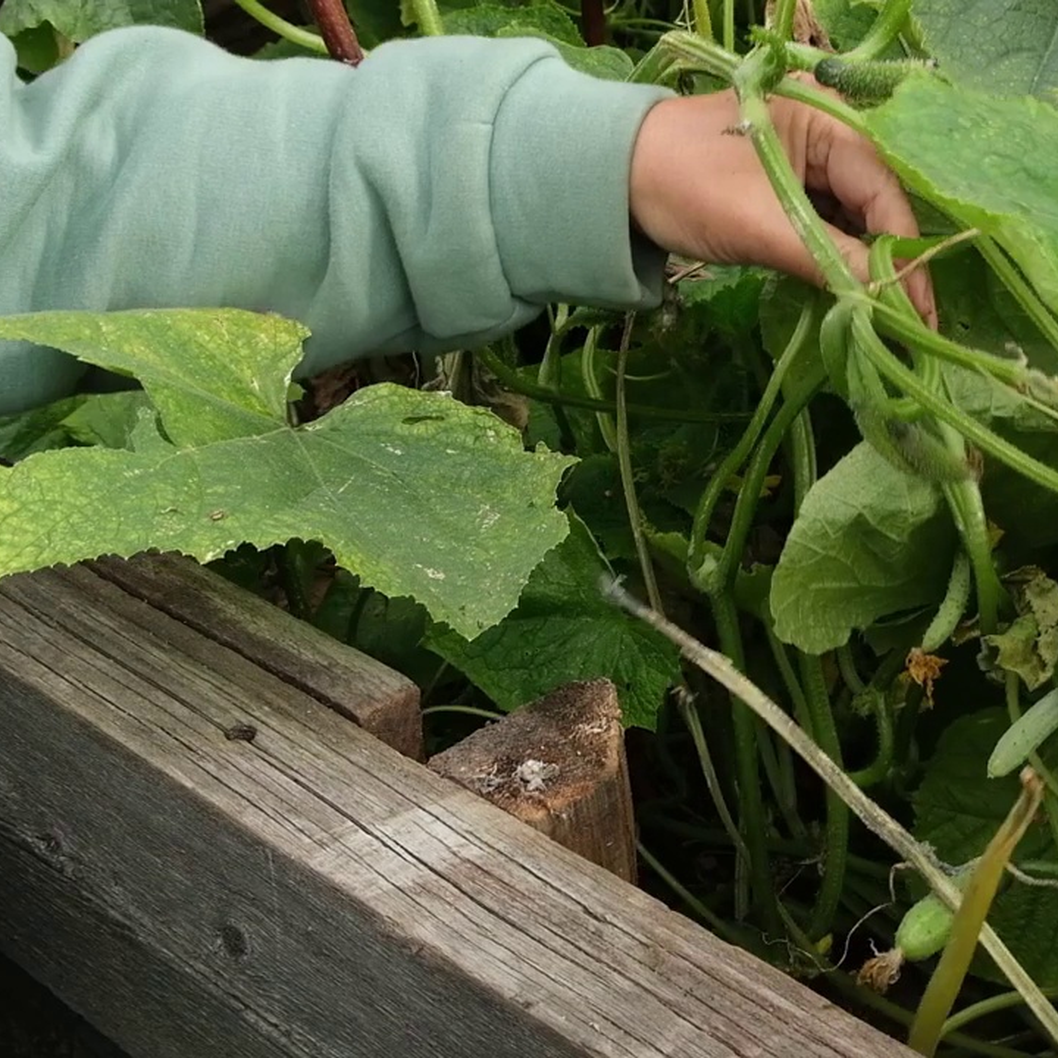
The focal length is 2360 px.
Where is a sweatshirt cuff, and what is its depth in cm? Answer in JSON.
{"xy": [572, 191], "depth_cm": 89.5}
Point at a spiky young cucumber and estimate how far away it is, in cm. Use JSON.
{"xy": [867, 78], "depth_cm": 76.1}
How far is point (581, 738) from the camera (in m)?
0.778
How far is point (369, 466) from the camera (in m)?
0.803
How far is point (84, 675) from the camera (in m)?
0.794
